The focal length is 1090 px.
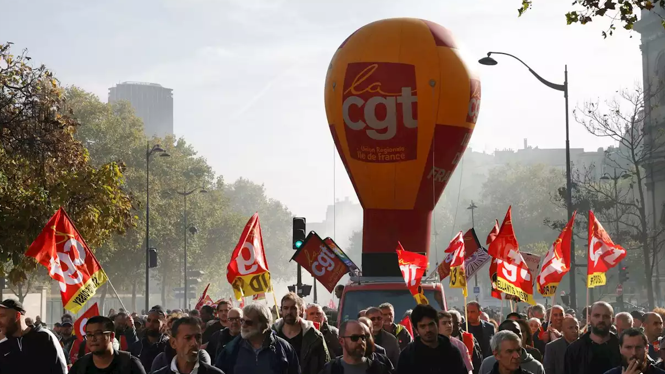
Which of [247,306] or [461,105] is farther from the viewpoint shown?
[461,105]

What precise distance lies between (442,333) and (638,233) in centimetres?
4171

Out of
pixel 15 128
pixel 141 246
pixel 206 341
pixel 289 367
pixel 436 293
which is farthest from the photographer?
pixel 141 246

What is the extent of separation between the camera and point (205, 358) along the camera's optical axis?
7947mm

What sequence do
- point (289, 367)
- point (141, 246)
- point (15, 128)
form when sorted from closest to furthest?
point (289, 367) < point (15, 128) < point (141, 246)

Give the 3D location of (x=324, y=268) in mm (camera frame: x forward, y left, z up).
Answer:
(22584, 159, -1674)

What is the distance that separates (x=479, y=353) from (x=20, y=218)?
11852mm

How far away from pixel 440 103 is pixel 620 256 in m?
9.64

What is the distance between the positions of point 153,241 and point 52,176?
2113 inches

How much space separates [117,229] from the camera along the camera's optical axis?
943 inches

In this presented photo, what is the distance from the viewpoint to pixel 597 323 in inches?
406

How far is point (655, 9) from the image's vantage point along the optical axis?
6849 centimetres

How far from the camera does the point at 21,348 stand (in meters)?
9.30

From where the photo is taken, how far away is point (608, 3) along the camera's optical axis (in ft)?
33.1

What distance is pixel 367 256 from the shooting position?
22160mm

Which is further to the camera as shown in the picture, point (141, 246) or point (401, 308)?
point (141, 246)

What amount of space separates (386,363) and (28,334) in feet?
10.3

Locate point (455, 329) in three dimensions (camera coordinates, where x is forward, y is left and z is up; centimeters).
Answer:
(1201, -135, -156)

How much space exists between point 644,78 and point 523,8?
221 ft

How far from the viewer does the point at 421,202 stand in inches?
940

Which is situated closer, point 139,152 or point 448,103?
point 448,103

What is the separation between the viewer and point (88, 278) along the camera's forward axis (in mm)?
12579

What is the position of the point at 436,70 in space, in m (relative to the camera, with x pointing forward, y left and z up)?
(23.85, -2.27, 2.55)
